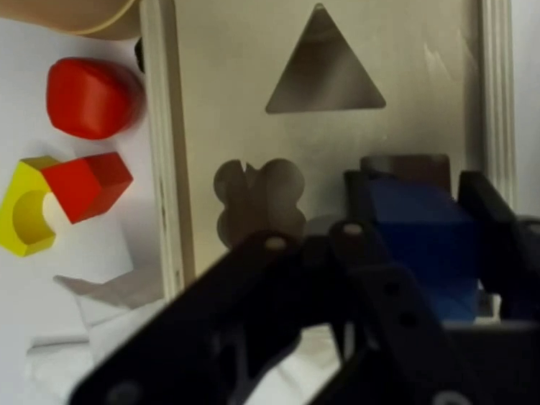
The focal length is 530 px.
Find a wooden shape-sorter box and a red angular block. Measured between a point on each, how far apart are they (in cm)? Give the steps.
Wooden shape-sorter box: pixel (329, 60), depth ≈ 20.8 cm
Red angular block: pixel (90, 180), depth ≈ 32.6 cm
Difference in the image plane ≈ 15.5 cm
Depth difference = 32.6 − 20.8 = 11.8 cm
Total distance = √(difference in the image plane² + depth difference²) = √(15.5² + 11.8²) = 19.5 cm
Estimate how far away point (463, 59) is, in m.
0.20
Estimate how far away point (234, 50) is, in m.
0.21
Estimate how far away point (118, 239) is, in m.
0.37
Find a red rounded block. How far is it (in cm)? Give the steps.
Location: (96, 96)
Edge pixels: (89, 139), (99, 60)
Span in the image = √((99 − 89)² + (139 − 60)²) = 80 px
Physical span ≈ 5.0 cm
Distance from the camera = focal length × physical span / span in the image = 530 × 5.0 / 80 = 33.1 cm
